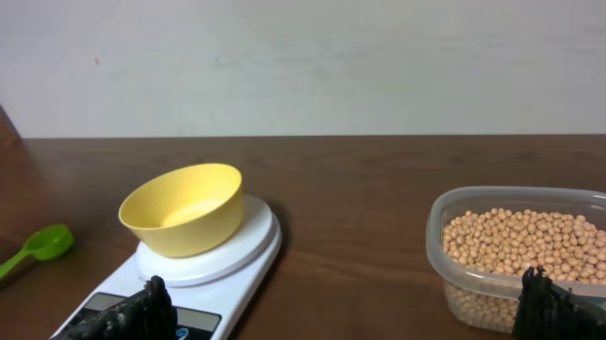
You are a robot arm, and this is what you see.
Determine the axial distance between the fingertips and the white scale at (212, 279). Approximately 6.9 inches.
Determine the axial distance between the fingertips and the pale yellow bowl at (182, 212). Approximately 10.4 inches.
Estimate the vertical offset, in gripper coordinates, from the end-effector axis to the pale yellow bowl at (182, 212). Shift 4.3 inches down.
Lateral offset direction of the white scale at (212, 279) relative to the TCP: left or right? My answer: left.
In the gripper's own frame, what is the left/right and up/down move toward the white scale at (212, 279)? Move 4.5 inches left and 5.0 inches down.
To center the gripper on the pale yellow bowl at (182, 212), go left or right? Going by the photo, left.
